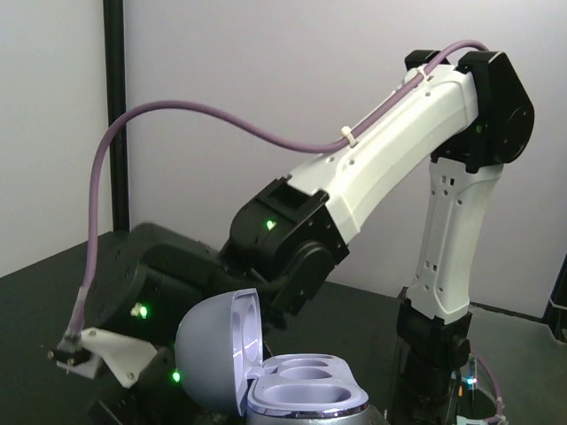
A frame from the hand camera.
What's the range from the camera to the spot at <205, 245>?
Its depth is about 11.5 inches.
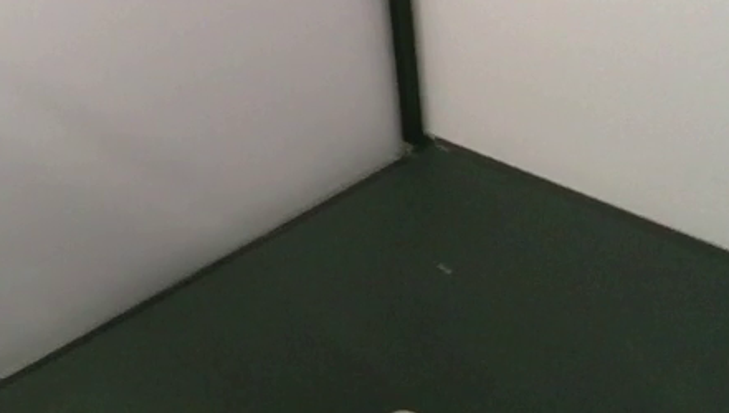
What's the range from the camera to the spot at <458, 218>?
Its depth is about 33.5 inches.
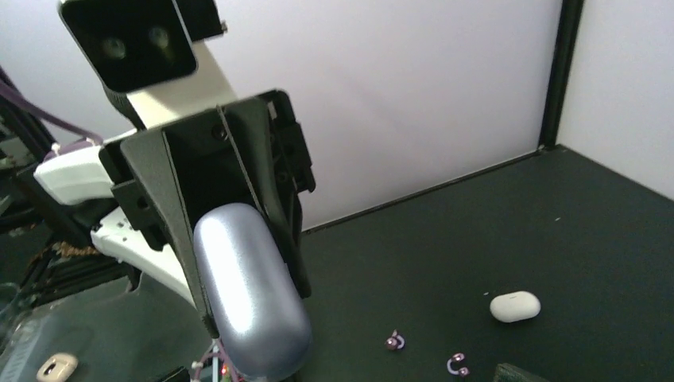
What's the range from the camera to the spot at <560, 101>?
Its depth is about 31.3 inches.
